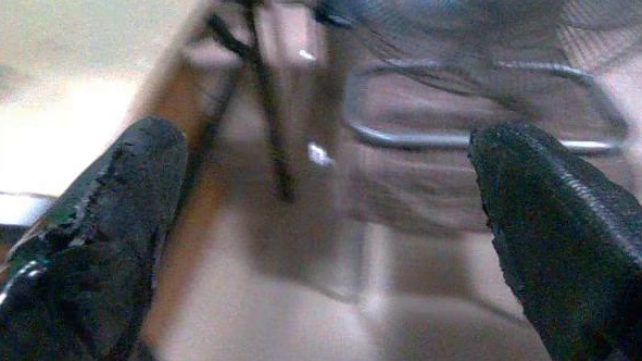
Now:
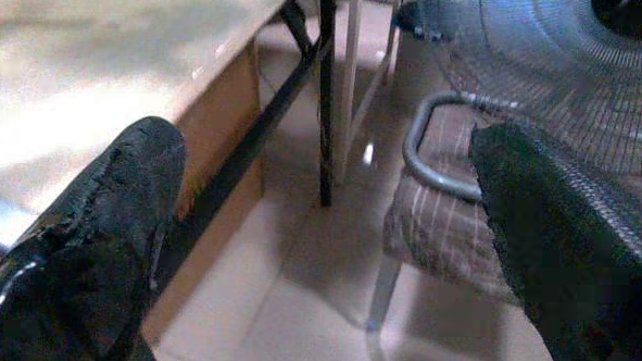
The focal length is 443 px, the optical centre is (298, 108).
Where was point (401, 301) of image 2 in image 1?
[375, 266]
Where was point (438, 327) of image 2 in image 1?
[413, 280]
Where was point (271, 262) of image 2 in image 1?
[247, 264]
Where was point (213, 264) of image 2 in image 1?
[191, 282]
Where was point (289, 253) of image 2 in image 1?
[262, 252]
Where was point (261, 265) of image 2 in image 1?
[238, 270]
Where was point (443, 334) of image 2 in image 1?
[419, 284]
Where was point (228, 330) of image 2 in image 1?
[220, 338]
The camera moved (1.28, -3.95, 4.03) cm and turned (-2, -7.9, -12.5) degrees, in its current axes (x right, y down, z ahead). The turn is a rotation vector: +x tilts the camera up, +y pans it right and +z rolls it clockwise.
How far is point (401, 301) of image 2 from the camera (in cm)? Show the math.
Match in image 1: (375, 266)
Lens distortion: small
Without the rotation = (375, 266) rotated by (2, 7.9, 12.5) degrees = (402, 273)
Parallax in y = 273 - 301 = -28 px
Pixels from centre = 273 - 108 = 165 px
Depth = (focal length * move down - pixels from centre * move ahead) / parallax = (443 * (-3.95) - 165 * 4.03) / (-28) = (-1749.85 - 664.95) / (-28) = -2414.8 / (-28) = 86.2 cm
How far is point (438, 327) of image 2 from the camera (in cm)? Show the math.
Match in image 1: (413, 280)
Lens distortion: small
Without the rotation = (413, 280) rotated by (2, 7.9, 12.5) degrees = (438, 297)
Parallax in y = 297 - 327 = -30 px
Pixels from centre = 297 - 108 = 189 px
Depth = (focal length * move down - pixels from centre * move ahead) / parallax = (443 * (-3.95) - 189 * 4.03) / (-30) = (-1749.85 - 761.67) / (-30) = -2511.52 / (-30) = 83.7 cm
